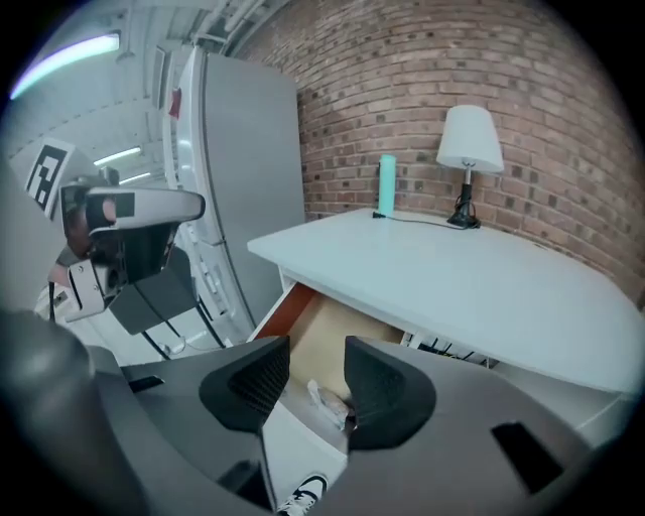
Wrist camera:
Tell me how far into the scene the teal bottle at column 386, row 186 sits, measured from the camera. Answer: 53 centimetres.
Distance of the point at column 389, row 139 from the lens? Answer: 50 centimetres.
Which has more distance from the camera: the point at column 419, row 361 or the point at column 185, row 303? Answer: The point at column 185, row 303.
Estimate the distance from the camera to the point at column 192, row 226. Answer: 70 centimetres.
